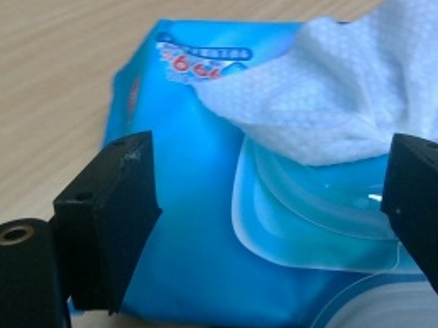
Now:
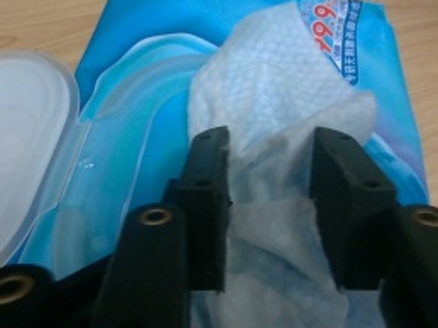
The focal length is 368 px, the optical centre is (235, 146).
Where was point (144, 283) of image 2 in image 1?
on the gripper
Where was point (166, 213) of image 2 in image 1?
on the gripper
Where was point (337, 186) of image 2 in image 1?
on the gripper
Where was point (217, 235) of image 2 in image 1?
on the gripper
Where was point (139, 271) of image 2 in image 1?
on the gripper
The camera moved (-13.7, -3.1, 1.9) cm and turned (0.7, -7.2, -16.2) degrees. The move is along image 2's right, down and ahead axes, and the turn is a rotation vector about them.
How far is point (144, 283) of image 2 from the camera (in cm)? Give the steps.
Same point in image 1: it moves with the camera, so can't triangulate
Estimated depth ≈ 5.5 cm
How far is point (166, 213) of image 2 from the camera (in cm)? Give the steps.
Same point in image 1: it moves with the camera, so can't triangulate
Estimated depth ≈ 7.1 cm
